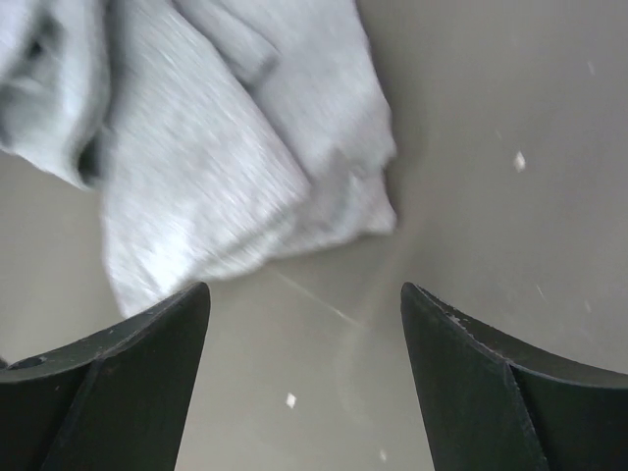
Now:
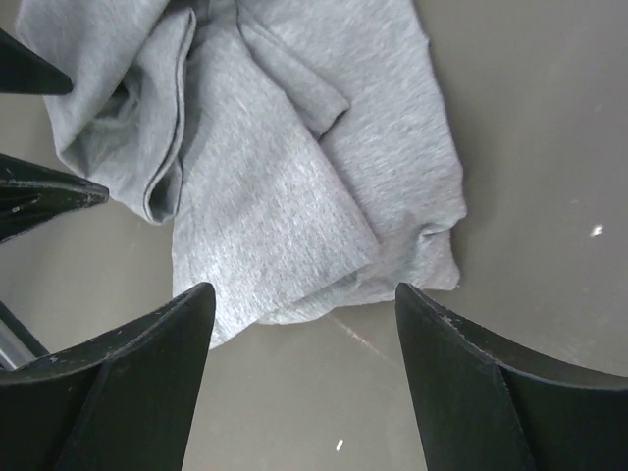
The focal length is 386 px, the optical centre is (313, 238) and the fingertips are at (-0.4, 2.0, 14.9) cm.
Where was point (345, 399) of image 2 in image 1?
[293, 353]
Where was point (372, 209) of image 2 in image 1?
[301, 150]
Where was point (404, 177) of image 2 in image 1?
[331, 115]
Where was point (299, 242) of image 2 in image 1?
[230, 188]
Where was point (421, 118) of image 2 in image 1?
[345, 56]
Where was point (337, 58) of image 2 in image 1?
[262, 3]
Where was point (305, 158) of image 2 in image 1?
[234, 105]
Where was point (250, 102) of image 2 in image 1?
[177, 55]
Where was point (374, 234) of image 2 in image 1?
[304, 173]
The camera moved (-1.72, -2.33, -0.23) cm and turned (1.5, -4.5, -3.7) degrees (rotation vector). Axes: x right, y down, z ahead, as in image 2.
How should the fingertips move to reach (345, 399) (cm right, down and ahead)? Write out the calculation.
Match in image 1: (293, 353)
Lens distortion: small
Without the rotation = (293, 353) rotated by (-1.5, 4.5, 3.7) degrees = (316, 363)
Disparity in y = 363 - 399 = -36 px
Pixels from centre = 363 - 238 = 125 px
Depth = (focal length * move down - pixels from centre * move ahead) / disparity = (386 * (-2.33) - 125 * (-0.23)) / (-36) = (-899.38 - (-28.75)) / (-36) = -870.63 / (-36) = 24.2 cm
Right of the camera = (x - centre x) * depth / focal length = (345 - 313) * 24.2 / 386 = 2.0 cm
Down from the camera = (y - centre y) * depth / focal length = (399 - 238) * 24.2 / 386 = 10.1 cm
From the fingertips = (right, down, depth) - fingertips = (2.0, 10.1, 24.2) - (-0.4, 2.0, 14.9) = (2.4, 8.1, 9.3) cm
Would closing now pinch that exact spot? no
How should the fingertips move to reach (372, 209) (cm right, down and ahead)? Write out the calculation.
Match in image 1: (301, 150)
Lens distortion: small
Without the rotation = (301, 150) rotated by (-1.5, 4.5, 3.7) degrees = (337, 161)
Disparity in y = 161 - 209 = -48 px
Pixels from centre = 161 - 238 = -77 px
Depth = (focal length * move down - pixels from centre * move ahead) / disparity = (386 * (-2.33) - (-77) * (-0.23)) / (-48) = (-899.38 - 17.71) / (-48) = -917.09 / (-48) = 19.1 cm
Right of the camera = (x - centre x) * depth / focal length = (372 - 313) * 19.1 / 386 = 2.9 cm
Down from the camera = (y - centre y) * depth / focal length = (209 - 238) * 19.1 / 386 = -1.4 cm
From the fingertips = (right, down, depth) - fingertips = (2.9, -1.4, 19.1) - (-0.4, 2.0, 14.9) = (3.3, -3.4, 4.2) cm
Would closing now pinch that exact spot? no
